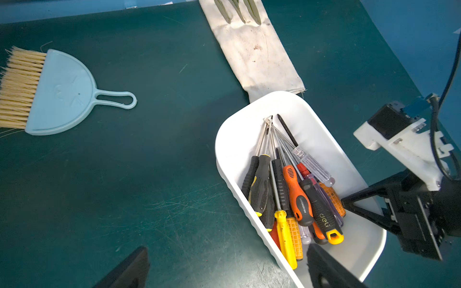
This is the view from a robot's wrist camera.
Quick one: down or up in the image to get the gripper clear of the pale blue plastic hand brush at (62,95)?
down
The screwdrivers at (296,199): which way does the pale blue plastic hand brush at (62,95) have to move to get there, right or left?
right
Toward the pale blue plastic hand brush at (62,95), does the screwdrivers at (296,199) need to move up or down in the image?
up
